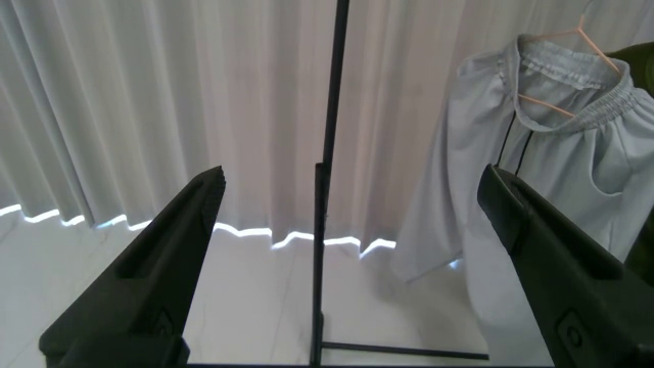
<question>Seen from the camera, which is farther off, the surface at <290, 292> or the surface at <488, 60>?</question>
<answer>The surface at <290, 292>.</answer>
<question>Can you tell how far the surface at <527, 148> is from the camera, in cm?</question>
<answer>63.3 cm.</answer>
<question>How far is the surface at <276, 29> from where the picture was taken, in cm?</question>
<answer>116.6 cm.</answer>
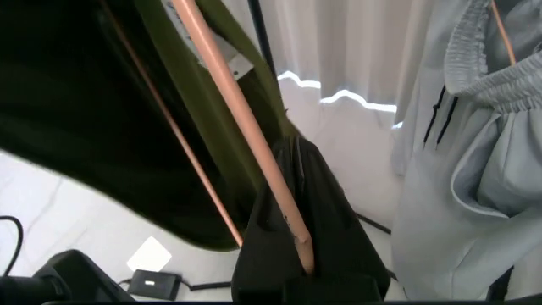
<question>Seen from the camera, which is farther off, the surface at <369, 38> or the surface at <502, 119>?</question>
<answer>The surface at <369, 38>.</answer>
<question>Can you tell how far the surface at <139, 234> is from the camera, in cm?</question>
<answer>127.8 cm.</answer>
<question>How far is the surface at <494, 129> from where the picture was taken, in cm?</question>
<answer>27.5 cm.</answer>
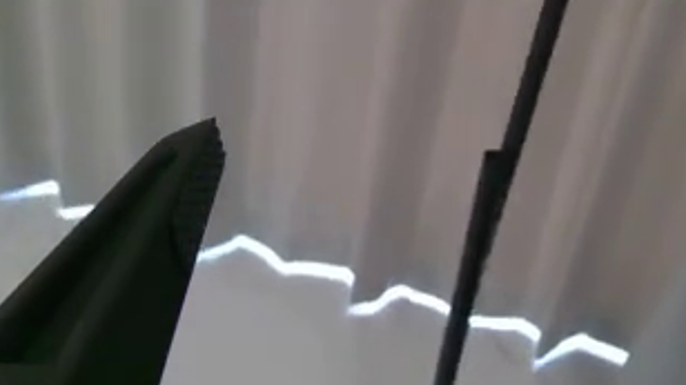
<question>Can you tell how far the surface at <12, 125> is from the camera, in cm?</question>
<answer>170.9 cm.</answer>
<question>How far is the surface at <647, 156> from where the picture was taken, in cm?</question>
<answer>133.3 cm.</answer>
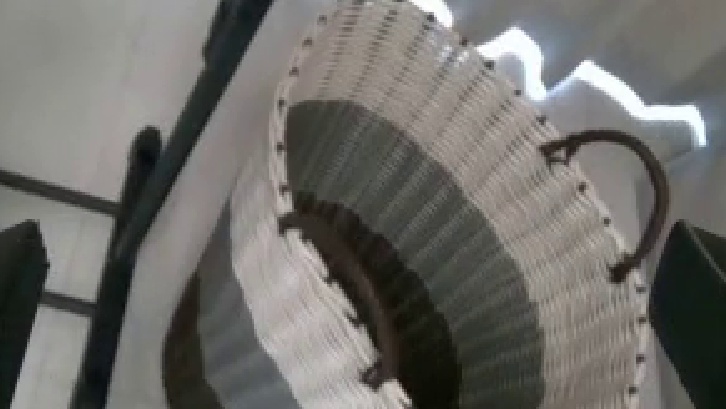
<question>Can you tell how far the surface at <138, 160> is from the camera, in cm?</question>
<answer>108.9 cm.</answer>
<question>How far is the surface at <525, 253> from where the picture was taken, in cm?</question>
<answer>89.2 cm.</answer>
